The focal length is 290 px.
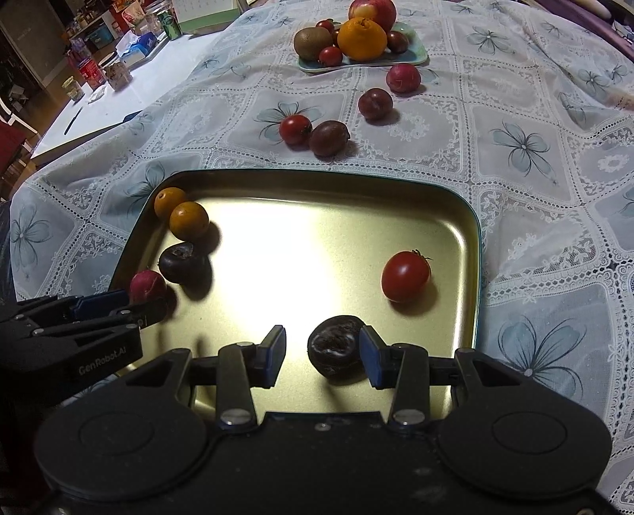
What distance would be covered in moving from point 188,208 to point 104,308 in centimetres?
11.8

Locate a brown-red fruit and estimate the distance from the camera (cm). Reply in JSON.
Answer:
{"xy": [328, 138], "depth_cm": 26.5}

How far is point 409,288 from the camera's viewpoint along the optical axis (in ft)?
0.65

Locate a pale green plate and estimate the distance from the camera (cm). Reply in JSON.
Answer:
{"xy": [416, 55], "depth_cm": 34.6}

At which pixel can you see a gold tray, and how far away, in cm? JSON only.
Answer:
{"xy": [471, 253], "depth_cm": 20.9}

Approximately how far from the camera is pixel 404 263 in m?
0.20

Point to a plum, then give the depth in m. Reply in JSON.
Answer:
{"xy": [375, 103], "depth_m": 0.275}

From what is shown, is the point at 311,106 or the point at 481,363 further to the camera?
the point at 311,106

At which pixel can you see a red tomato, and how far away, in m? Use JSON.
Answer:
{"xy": [403, 275], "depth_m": 0.199}

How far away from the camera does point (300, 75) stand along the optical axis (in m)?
0.36

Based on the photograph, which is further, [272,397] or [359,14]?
[359,14]

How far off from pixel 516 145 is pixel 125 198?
0.44 meters

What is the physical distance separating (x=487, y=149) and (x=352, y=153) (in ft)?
0.47

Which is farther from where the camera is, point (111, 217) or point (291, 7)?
point (291, 7)

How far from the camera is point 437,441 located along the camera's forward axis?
4.8 centimetres

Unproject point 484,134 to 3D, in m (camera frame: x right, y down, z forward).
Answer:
(0.170, -0.136, 0.263)

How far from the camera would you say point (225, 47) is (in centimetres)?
48.9

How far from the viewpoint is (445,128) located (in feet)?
0.90

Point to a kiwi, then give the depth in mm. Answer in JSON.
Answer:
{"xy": [312, 43], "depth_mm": 341}

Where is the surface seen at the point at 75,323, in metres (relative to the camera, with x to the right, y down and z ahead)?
(-0.141, 0.036, 0.120)

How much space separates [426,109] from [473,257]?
190 mm

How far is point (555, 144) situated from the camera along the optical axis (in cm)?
24.9

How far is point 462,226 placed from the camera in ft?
0.72
